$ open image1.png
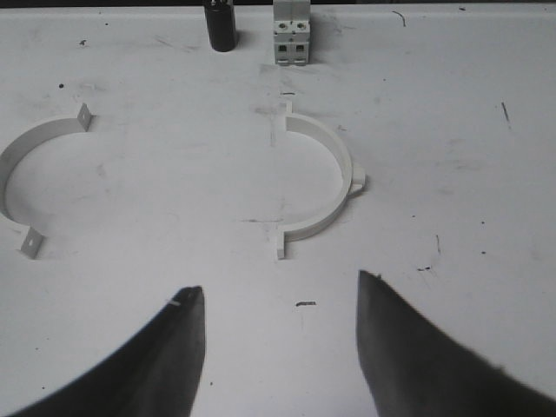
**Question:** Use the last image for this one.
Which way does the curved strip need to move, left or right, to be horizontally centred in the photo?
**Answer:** right

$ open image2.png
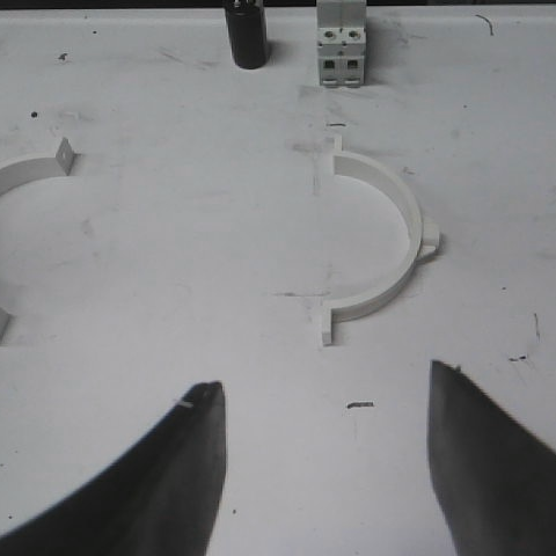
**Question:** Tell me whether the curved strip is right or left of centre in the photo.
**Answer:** left

